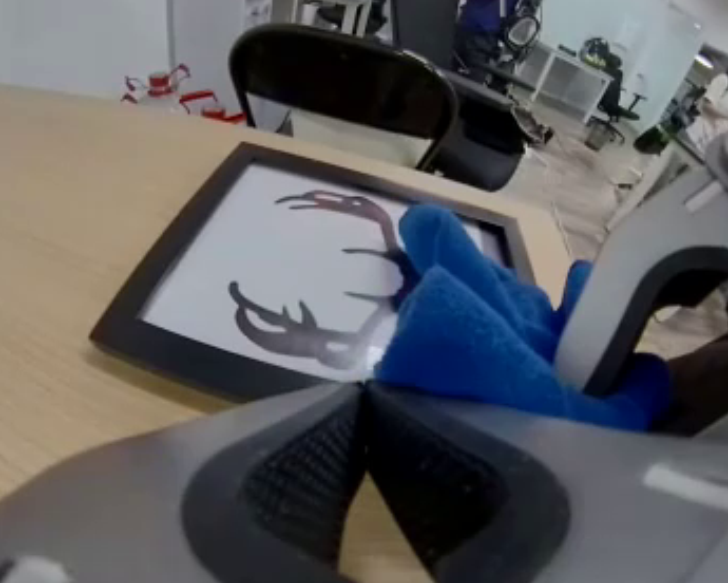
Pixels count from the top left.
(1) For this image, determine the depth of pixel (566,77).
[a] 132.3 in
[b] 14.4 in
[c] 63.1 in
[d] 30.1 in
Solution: a
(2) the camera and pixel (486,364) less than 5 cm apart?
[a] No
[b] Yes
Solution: a
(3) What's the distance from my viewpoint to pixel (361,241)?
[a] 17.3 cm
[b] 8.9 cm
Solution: a
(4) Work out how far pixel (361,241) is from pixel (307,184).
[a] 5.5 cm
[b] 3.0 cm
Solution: a
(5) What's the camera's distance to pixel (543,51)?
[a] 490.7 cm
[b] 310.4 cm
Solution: b
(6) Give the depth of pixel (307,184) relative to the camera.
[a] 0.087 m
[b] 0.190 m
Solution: b
